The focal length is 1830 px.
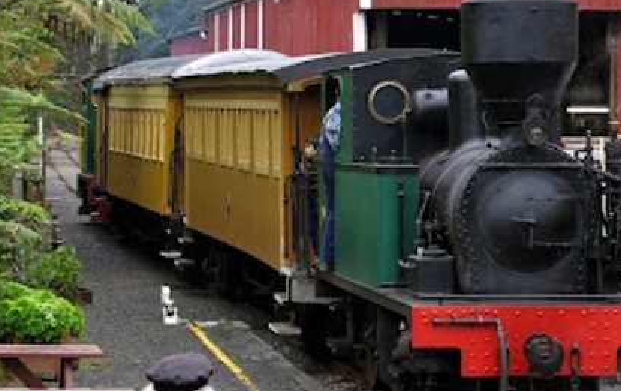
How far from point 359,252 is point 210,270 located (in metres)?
10.8

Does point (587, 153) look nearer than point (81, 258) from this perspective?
Yes

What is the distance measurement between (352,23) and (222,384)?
13.6 meters

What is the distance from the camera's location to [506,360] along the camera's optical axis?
1225 centimetres

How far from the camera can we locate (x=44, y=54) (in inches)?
944

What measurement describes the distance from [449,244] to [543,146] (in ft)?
3.23

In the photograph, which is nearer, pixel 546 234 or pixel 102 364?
pixel 546 234

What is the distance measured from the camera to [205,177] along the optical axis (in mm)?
22912

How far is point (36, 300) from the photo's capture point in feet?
49.8

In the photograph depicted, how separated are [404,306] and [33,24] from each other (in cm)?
1056

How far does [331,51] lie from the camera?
1176 inches

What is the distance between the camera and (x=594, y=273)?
12.8m

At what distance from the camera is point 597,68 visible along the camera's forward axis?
90.0 feet

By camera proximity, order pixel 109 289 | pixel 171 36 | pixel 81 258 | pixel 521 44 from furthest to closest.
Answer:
pixel 171 36
pixel 81 258
pixel 109 289
pixel 521 44

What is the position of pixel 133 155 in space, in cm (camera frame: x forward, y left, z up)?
(3031, 292, 67)

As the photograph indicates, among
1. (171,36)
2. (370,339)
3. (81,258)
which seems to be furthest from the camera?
(171,36)

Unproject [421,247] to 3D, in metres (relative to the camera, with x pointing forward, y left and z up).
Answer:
(13.05, -0.79, -0.37)

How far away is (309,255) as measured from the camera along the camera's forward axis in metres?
16.5

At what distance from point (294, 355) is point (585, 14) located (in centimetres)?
1067

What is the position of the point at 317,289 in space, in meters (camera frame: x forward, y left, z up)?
(16.24, -0.07, -0.84)

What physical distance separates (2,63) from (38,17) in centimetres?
362

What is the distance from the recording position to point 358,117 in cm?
1418

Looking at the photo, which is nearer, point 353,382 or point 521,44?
point 521,44
